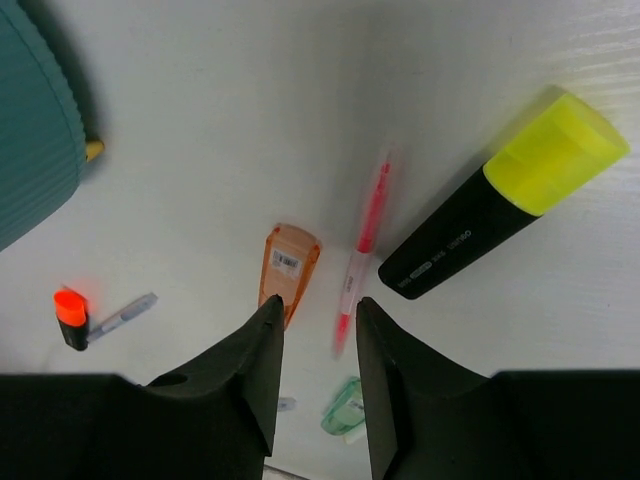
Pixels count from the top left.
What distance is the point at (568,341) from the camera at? About 18.2 cm.
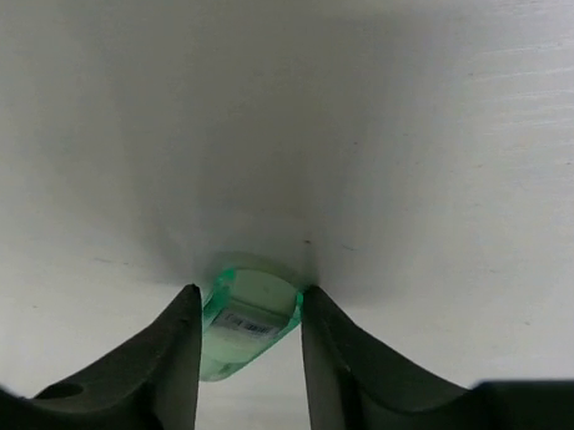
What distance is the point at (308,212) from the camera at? About 11.4 cm.
